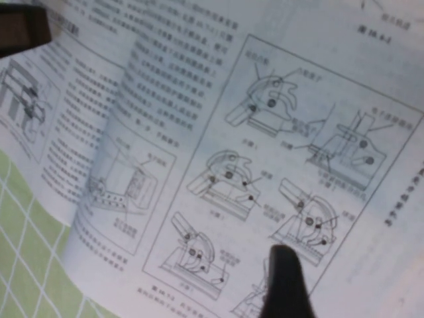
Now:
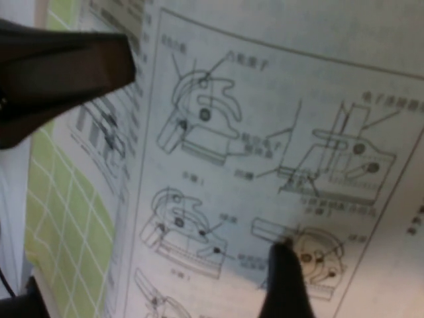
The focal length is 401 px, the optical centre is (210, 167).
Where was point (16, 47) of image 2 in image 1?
out of view
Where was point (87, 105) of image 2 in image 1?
[9, 83]
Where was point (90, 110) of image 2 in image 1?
[11, 88]
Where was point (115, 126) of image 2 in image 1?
[35, 96]
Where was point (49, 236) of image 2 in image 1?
out of view
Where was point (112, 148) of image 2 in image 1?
[31, 117]
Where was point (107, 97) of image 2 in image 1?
[28, 71]
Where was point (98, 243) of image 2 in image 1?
[11, 222]
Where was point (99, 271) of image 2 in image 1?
[11, 251]
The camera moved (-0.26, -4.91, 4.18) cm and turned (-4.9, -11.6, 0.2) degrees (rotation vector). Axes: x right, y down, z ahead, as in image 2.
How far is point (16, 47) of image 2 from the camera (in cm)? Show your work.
Match in image 1: out of view, so can't triangulate
Depth ≈ 18.8 cm
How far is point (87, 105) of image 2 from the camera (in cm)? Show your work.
Match in image 1: (9, 83)
Lens distortion: small
With the camera's turn undone = (9, 83) rotated by (4.9, 11.6, -0.2) degrees = (99, 55)
Shift in y = 55 − 105 = -50 px
Pixels from centre = 55 − 167 = -112 px
Depth = (focal length × move down − pixels from centre × move ahead) / shift = (401 × (-4.91) − (-112) × 4.18) / (-50) = (-1968.91 − (-468.16)) / (-50) = -1500.75 / (-50) = 30.0 cm
